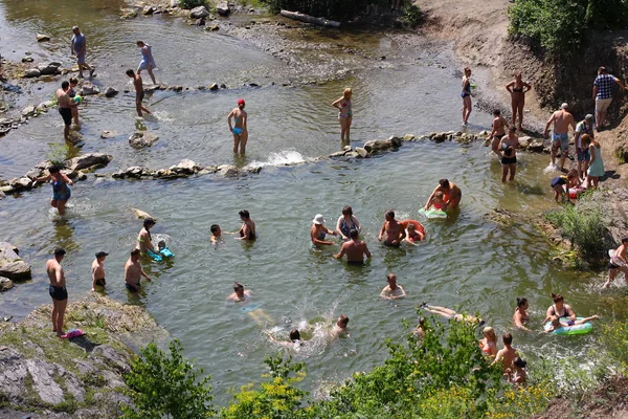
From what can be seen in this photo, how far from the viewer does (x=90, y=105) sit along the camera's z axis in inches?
1053

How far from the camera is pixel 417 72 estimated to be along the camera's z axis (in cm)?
2867

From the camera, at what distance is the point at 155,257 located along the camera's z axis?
17094mm

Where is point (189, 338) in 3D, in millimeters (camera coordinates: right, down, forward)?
(-2482, 2587, 14492)

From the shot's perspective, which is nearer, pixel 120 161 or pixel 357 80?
pixel 120 161

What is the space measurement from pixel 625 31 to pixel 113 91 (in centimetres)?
1809

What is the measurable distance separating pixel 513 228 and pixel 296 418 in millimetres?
9967

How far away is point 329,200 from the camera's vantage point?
63.8ft

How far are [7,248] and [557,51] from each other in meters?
17.4

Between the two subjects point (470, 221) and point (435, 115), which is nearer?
point (470, 221)

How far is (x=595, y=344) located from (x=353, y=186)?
832 centimetres

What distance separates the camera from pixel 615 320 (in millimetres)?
14258

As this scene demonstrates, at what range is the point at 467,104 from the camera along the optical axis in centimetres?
2375

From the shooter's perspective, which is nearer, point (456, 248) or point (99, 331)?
point (99, 331)

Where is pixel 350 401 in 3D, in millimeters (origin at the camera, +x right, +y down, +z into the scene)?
(499, 2652, 10000)

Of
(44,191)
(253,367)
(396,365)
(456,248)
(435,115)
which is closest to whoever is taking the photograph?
(396,365)

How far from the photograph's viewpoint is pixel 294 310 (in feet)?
50.0

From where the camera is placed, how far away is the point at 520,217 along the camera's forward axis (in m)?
18.3

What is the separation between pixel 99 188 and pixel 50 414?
10491 millimetres

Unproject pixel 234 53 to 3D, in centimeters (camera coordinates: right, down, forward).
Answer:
(-347, -682, 3177)

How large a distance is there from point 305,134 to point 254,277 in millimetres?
8196

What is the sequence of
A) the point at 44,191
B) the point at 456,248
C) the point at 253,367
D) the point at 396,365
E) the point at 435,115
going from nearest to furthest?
the point at 396,365 < the point at 253,367 < the point at 456,248 < the point at 44,191 < the point at 435,115

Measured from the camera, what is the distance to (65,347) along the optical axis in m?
12.8
